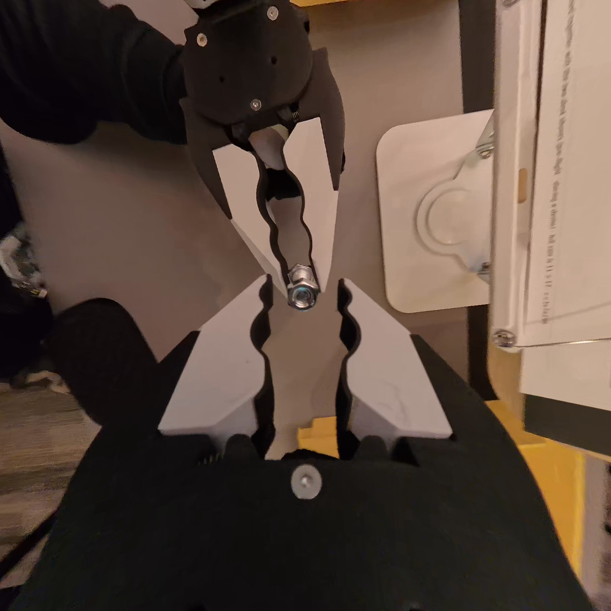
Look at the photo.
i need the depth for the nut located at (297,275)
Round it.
Maybe 16 centimeters.
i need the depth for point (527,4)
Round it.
Maybe 13 centimeters.
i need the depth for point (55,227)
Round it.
Maybe 35 centimeters.
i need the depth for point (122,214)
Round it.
Maybe 34 centimeters.
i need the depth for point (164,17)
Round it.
Maybe 30 centimeters.
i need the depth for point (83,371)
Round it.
Maybe 36 centimeters.
